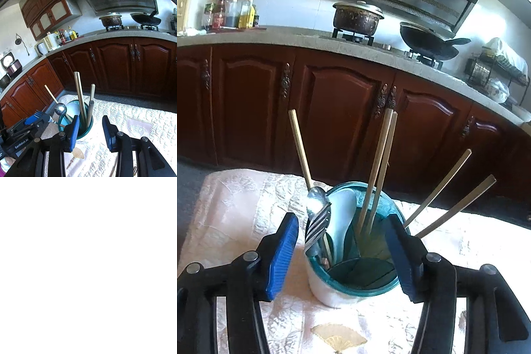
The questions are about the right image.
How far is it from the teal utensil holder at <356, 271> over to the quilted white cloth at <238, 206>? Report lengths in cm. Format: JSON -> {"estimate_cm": 21}
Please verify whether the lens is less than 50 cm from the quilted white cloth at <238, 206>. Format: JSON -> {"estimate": true}
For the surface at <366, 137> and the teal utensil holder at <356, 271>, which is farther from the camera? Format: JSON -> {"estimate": "surface at <366, 137>"}
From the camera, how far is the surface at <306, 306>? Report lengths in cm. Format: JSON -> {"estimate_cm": 23}
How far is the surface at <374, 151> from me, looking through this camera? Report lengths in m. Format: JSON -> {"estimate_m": 0.93}
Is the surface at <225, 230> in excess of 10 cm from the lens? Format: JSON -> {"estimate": true}
